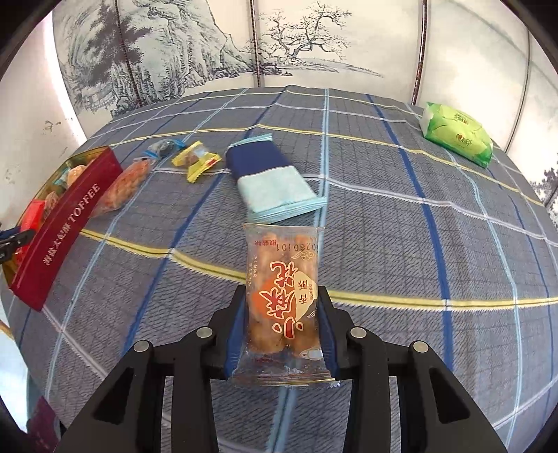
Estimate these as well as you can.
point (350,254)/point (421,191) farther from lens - point (421,191)
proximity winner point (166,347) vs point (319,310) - point (166,347)
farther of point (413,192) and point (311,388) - point (413,192)
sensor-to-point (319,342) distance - 10 centimetres
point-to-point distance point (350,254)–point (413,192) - 11 centimetres
